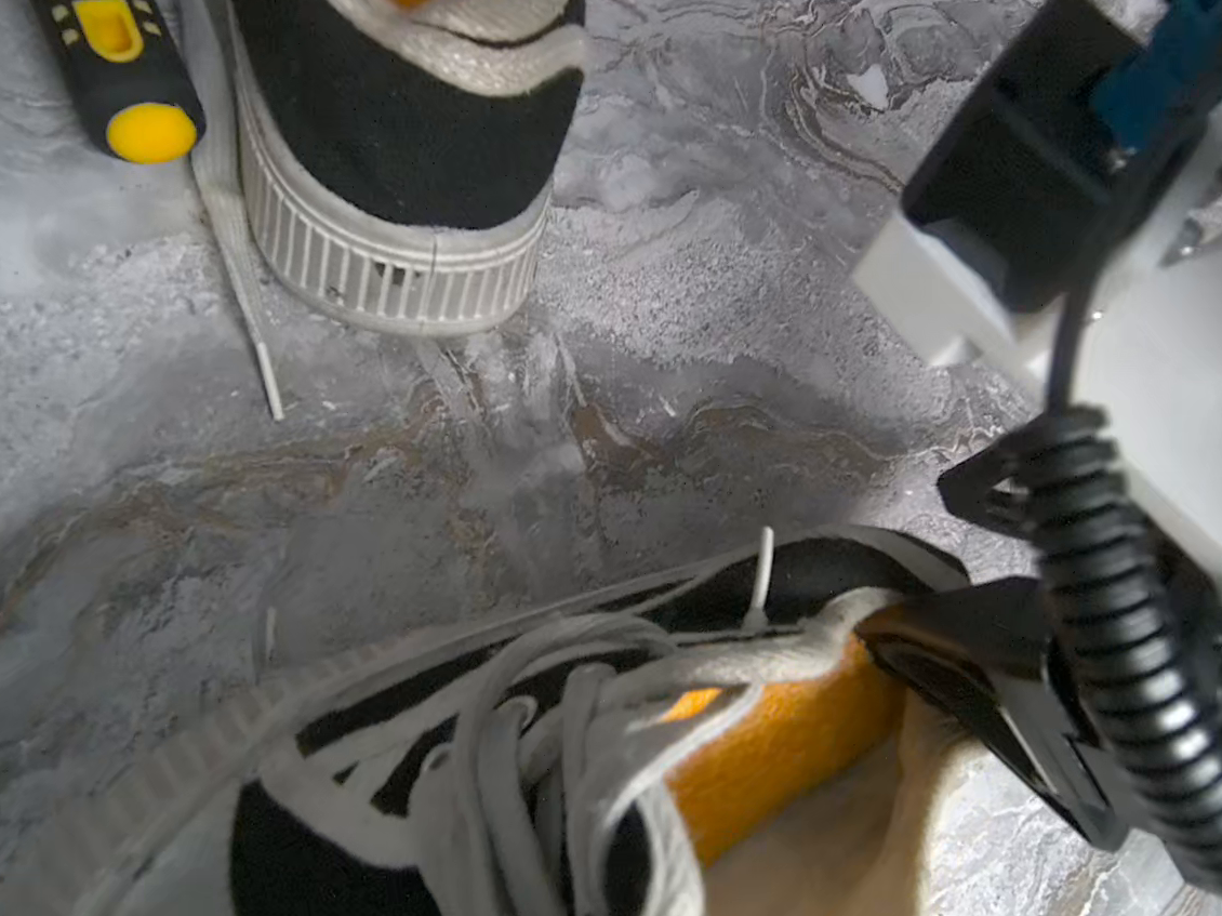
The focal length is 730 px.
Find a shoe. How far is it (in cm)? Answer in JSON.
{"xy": [407, 110], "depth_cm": 14.1}
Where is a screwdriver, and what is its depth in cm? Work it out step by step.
Pixel: (118, 70)
Edge pixels: (57, 59), (161, 16)
Apparent size = sqrt((161 - 57)^2 + (59 - 16)^2) = 113 px
True size ≈ 2.3 cm
Distance from the camera = focal length * true size / apparent size = 730 * 2.3 / 113 = 14.9 cm
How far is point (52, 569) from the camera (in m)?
0.162
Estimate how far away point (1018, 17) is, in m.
0.342
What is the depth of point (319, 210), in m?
0.157
